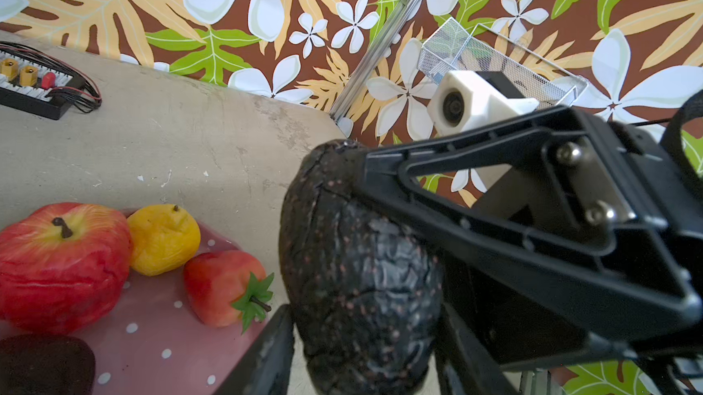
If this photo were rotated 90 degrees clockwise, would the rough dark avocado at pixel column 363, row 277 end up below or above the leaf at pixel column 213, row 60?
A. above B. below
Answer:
B
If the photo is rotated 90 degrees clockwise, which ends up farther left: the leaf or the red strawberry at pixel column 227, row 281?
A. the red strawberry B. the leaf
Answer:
A
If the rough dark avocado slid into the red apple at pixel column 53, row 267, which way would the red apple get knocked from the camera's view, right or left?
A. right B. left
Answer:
B
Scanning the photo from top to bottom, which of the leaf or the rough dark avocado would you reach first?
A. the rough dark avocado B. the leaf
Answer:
B
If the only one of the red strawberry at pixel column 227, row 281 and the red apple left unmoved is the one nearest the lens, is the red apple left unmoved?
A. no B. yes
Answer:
B
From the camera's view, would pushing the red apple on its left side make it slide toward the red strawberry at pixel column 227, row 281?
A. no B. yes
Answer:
B
